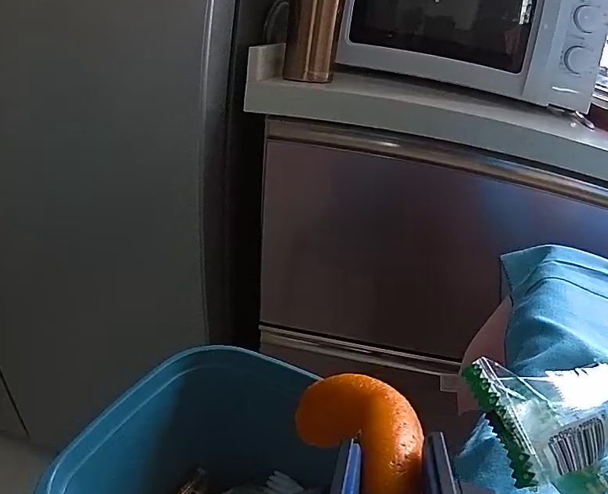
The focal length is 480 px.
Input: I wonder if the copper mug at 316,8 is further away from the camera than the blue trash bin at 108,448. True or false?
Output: True
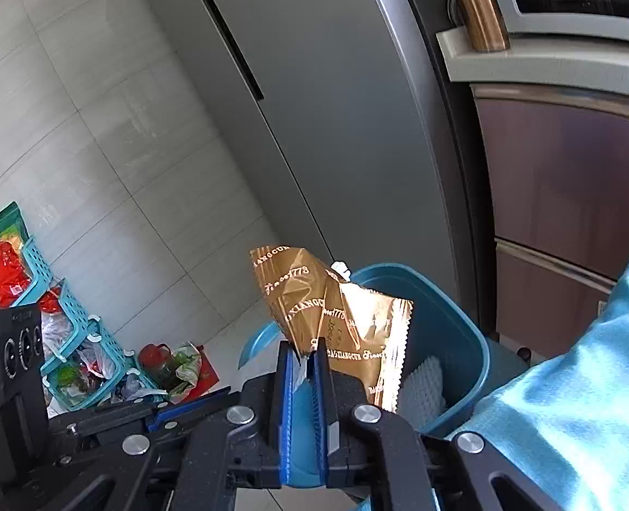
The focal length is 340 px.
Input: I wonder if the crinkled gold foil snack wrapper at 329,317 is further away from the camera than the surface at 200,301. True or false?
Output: False
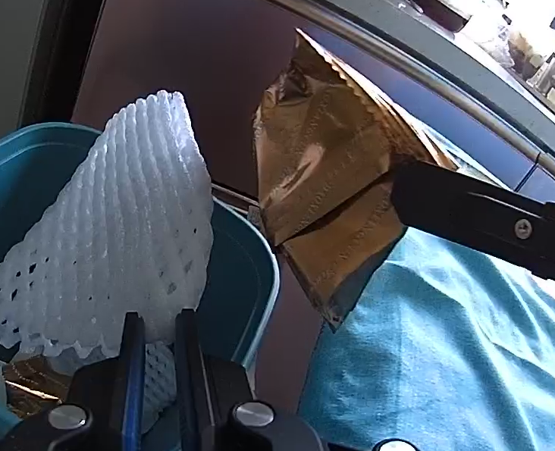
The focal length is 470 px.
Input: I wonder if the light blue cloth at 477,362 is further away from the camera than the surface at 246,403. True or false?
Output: True
